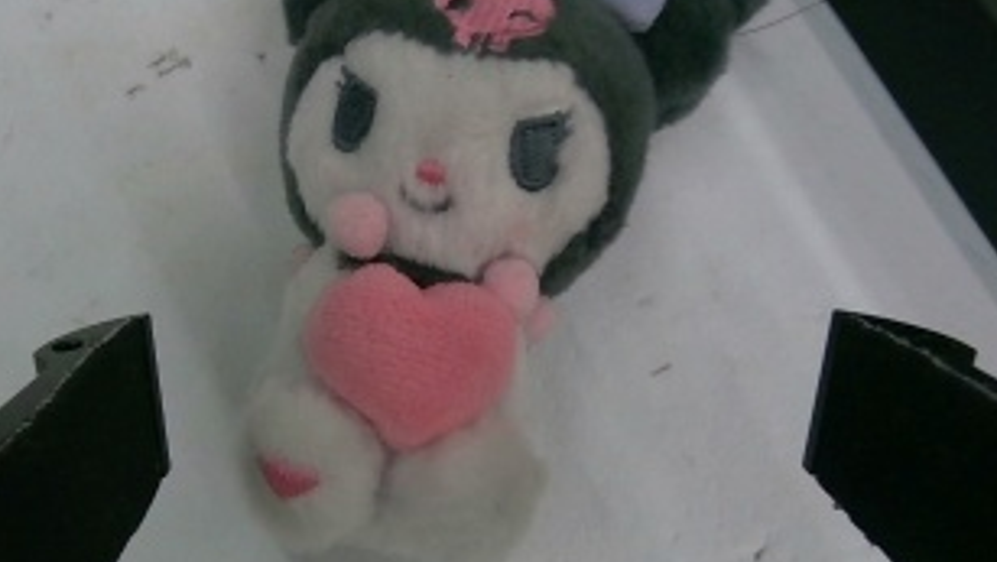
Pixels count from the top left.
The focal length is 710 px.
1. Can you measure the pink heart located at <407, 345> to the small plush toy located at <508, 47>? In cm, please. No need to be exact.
That's roughly 5 cm.
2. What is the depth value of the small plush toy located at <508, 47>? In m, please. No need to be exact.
Its depth is about 0.10 m.
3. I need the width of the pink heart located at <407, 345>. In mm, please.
Around 26 mm, I'd say.
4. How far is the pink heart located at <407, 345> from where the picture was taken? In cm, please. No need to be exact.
About 10 cm.
